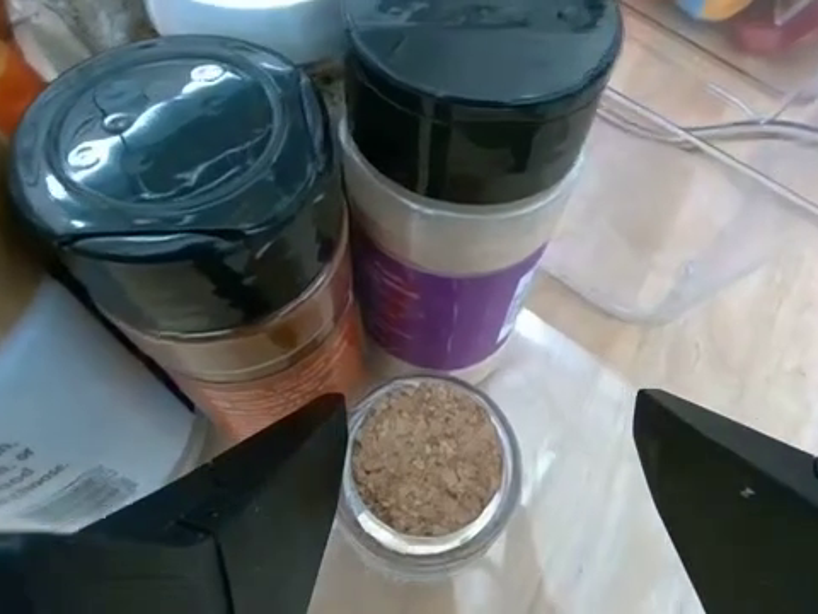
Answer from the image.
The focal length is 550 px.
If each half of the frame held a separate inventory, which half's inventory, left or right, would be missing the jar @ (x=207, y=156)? right
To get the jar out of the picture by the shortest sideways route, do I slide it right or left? left
